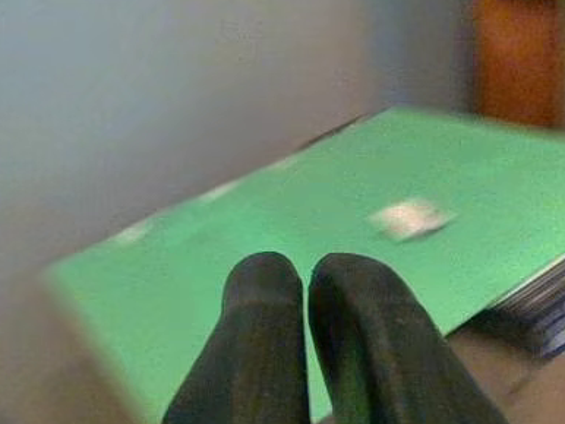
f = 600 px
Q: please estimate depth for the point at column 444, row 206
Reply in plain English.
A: Depth: 65.4 cm.
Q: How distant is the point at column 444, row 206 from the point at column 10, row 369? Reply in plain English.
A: Looks like 66.7 cm.
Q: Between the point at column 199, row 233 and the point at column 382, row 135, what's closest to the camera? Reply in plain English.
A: That would be the point at column 199, row 233.
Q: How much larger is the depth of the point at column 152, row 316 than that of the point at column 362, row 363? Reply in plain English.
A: It's 51.0 cm farther away.
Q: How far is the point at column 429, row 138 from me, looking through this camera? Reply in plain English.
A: About 85.1 cm.
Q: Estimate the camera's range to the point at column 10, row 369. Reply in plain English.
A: Depth: 87.5 cm.
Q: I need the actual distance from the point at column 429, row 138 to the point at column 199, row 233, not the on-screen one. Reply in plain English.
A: About 35.4 cm apart.
